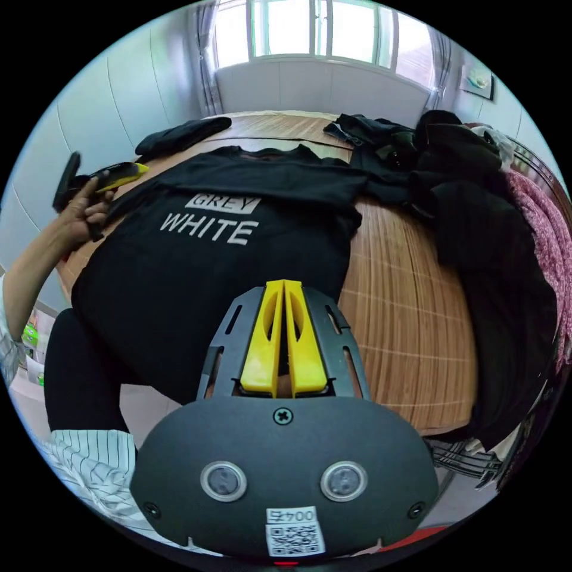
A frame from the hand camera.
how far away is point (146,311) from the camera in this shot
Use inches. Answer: Roughly 8.2 in from the viewpoint.
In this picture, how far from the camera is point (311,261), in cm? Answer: 24.4 cm or so.
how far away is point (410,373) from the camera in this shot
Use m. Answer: Depth: 0.178 m.
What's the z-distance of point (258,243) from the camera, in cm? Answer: It's roughly 26.0 cm from the lens.
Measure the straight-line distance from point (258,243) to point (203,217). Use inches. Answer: Estimated: 5.9 in.
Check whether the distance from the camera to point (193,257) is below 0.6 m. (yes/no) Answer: yes
